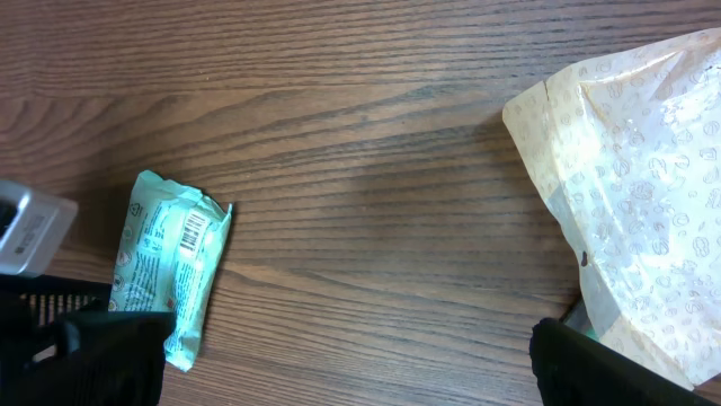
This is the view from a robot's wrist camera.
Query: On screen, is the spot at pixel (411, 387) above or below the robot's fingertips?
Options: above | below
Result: below
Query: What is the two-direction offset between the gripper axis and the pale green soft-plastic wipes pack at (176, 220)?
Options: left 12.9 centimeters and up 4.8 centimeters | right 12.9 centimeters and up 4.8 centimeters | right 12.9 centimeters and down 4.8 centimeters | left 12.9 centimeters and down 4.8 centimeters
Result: left 12.9 centimeters and down 4.8 centimeters
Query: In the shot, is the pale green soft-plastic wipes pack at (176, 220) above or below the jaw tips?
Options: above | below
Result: above
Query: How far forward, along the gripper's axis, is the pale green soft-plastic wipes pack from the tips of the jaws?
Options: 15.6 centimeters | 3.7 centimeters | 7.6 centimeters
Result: 15.6 centimeters
